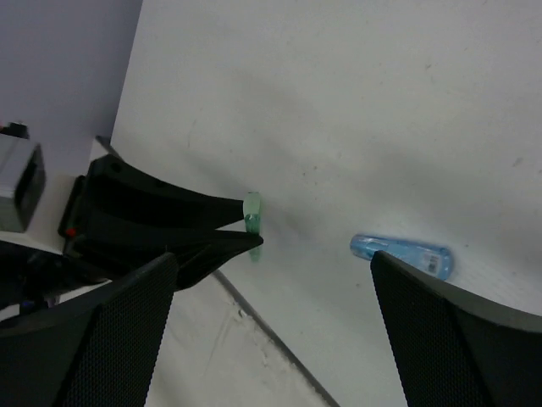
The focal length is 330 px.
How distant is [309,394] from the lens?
342mm

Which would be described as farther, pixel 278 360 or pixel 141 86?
pixel 141 86

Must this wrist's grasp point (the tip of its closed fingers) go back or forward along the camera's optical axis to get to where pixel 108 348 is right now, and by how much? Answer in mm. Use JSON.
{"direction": "back", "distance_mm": 60}

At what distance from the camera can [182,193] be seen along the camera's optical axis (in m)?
0.255

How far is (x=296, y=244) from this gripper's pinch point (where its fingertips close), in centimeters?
21.1

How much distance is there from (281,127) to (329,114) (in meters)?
0.063

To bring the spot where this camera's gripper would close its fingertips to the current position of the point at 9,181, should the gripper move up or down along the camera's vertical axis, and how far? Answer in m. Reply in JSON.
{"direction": "up", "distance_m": 0.032}

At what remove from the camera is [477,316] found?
0.076 metres

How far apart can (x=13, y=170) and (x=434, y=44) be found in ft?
0.985

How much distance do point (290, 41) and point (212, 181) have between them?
20.2 cm

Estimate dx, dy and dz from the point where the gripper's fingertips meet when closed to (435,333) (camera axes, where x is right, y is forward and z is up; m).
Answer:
(0.045, -0.058, -0.017)

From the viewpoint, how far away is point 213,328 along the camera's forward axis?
17.52 inches

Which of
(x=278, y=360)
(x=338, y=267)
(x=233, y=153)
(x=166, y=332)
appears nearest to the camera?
(x=338, y=267)

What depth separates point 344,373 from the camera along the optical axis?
32.1 centimetres

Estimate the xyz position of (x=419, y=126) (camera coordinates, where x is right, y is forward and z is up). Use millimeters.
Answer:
(116, 271, 67)

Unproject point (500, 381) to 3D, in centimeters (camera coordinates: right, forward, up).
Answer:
(4.4, 6.5, -3.4)

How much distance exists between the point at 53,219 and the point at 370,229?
0.808 ft

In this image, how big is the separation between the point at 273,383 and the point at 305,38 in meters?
0.378

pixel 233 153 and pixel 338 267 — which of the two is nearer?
pixel 338 267

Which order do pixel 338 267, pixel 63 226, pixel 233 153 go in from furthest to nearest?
pixel 233 153, pixel 338 267, pixel 63 226

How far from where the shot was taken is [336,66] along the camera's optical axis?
323 millimetres

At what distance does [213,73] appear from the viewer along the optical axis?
1.475 ft

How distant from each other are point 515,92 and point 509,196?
7.2cm

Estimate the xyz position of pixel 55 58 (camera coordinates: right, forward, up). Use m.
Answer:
(-0.396, 0.586, 0.268)

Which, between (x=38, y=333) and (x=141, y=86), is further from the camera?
(x=141, y=86)

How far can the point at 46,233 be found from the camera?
21.0 centimetres

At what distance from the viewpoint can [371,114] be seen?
0.300 m
